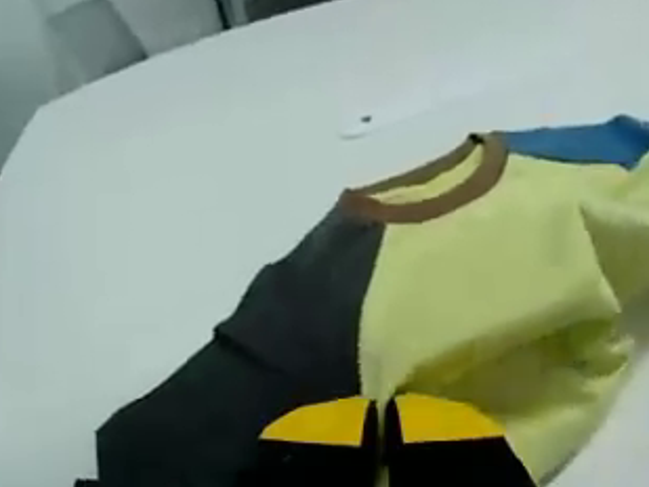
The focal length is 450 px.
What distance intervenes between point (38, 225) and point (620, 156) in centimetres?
55.4

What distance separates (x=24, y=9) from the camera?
1.576m

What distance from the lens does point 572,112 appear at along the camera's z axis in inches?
14.18

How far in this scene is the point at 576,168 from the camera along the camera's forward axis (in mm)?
294

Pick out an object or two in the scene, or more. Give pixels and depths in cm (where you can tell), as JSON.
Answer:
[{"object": "blue sleeve", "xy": [624, 141], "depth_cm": 30.8}, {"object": "garment", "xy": [498, 271]}, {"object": "brown collar", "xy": [425, 181], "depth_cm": 31.6}, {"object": "dark grey panel", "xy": [225, 395], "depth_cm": 21.7}, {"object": "white table", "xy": [204, 135], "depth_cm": 46.5}]

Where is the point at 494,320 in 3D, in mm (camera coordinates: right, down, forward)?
(51, 24, 127)

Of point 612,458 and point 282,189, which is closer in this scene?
point 612,458

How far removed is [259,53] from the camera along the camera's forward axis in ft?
2.190

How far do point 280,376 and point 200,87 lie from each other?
50.6cm

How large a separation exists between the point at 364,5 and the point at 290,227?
0.699 m

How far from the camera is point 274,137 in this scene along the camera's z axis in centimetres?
42.7

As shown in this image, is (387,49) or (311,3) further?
(311,3)

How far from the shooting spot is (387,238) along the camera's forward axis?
279 mm

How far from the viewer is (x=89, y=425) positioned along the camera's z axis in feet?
0.725

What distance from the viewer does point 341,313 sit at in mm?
243

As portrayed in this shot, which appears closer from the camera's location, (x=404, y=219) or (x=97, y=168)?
(x=404, y=219)

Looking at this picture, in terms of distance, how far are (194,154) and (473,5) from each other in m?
0.594

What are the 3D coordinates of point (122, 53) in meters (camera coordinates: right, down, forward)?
(-0.890, -0.778, 1.650)
